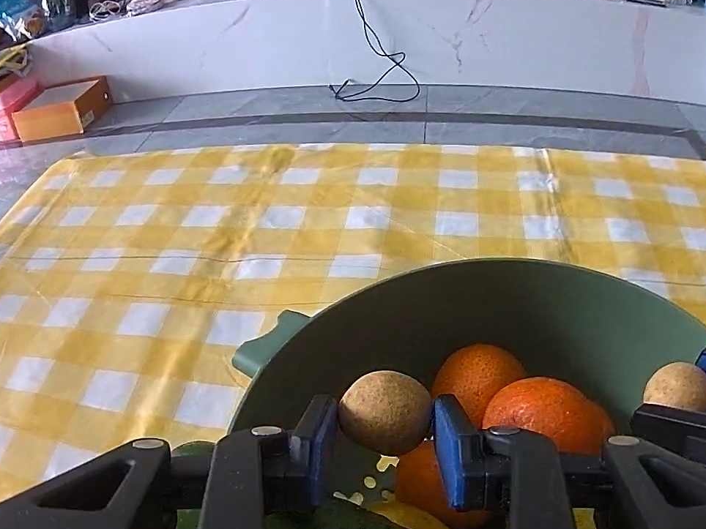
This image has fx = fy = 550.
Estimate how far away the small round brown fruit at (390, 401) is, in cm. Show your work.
Physical size ≈ 2.4 cm
Edges: (370, 448), (403, 374)
Apparent size = √((403 - 370)² + (448 - 374)²) = 81 px
Distance = focal length · physical size / apparent size = 550 · 2.4 / 81 = 16.3 cm
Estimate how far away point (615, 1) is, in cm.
134.0
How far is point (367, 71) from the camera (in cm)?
155.0
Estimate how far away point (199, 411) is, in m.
0.269
